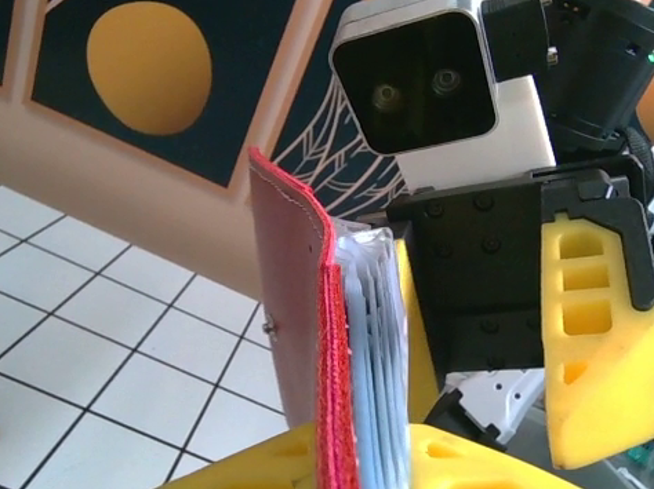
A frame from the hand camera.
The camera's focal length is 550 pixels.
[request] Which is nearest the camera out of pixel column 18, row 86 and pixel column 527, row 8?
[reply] pixel column 527, row 8
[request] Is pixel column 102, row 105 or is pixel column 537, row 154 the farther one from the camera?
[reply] pixel column 102, row 105
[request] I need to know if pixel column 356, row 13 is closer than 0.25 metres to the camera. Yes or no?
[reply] Yes.
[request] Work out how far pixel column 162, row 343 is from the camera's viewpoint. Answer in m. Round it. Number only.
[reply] 0.65
